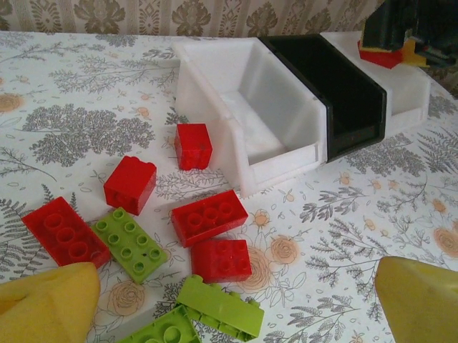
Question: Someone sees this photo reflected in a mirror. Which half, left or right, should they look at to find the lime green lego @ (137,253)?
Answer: right

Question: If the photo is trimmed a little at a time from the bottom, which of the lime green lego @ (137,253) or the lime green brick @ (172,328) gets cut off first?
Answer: the lime green brick

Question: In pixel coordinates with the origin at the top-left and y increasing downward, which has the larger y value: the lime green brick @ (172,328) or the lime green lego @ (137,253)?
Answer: the lime green brick

